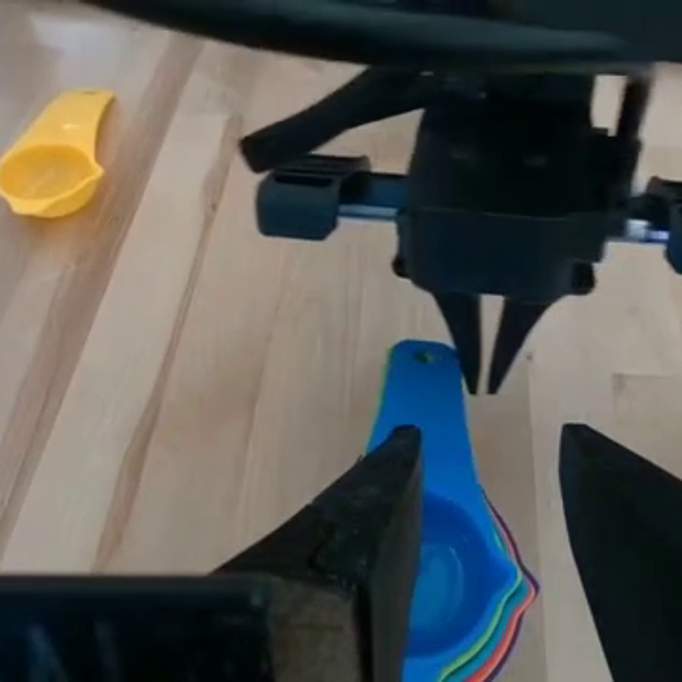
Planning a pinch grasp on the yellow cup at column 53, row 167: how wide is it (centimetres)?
5.0 cm.
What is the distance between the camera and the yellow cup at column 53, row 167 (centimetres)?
35.1 cm.
